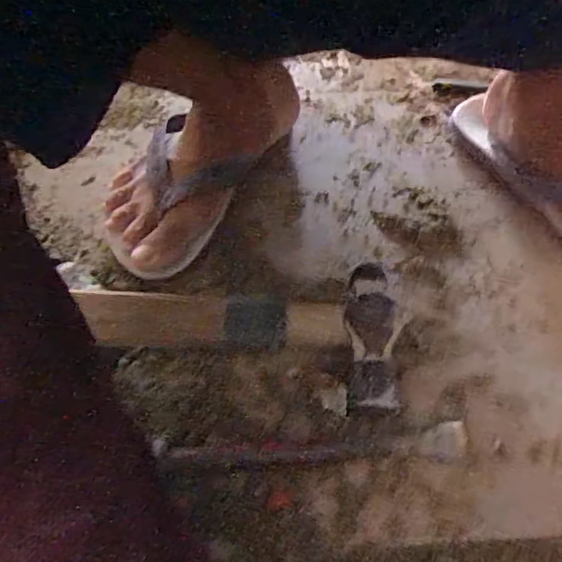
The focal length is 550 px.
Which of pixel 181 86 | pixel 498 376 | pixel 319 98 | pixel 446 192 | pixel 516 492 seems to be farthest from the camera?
pixel 319 98

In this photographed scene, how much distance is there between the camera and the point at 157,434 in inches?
14.20

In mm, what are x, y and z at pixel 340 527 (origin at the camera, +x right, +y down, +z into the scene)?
(37, 154, 342)

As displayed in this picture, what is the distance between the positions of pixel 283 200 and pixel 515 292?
208 mm

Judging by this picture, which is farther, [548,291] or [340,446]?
[548,291]

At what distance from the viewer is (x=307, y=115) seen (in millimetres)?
555

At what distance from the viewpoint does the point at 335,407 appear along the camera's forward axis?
1.221ft

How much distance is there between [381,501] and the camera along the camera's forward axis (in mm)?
348

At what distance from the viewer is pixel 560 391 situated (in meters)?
0.393

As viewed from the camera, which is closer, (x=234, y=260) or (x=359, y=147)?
(x=234, y=260)

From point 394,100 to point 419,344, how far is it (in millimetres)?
289

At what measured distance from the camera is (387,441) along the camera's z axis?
0.365 meters

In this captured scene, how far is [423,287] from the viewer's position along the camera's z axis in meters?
0.442

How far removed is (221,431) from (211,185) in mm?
206

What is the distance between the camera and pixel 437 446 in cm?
36.1

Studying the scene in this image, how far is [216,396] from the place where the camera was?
383 mm

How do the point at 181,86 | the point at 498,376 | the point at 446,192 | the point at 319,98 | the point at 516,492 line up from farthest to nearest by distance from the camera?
the point at 319,98
the point at 446,192
the point at 181,86
the point at 498,376
the point at 516,492

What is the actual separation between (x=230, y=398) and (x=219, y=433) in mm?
27

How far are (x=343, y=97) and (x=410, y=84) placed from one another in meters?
0.076

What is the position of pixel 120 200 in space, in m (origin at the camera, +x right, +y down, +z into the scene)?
(-0.137, -0.069, 0.465)

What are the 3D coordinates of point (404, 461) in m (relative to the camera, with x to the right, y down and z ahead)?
(0.080, 0.118, 0.358)

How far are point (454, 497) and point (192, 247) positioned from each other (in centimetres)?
26.6

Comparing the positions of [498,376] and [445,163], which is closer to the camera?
[498,376]
